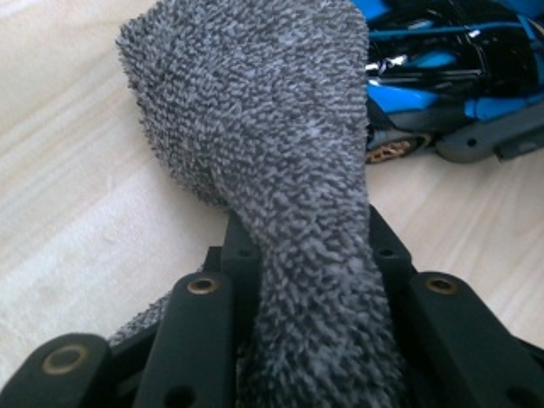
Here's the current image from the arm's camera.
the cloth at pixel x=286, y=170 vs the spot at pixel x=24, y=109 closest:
the cloth at pixel x=286, y=170
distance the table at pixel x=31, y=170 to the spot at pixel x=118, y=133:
1.2 inches
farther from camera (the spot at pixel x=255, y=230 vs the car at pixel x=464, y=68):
the car at pixel x=464, y=68
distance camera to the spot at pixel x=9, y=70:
4.9 inches
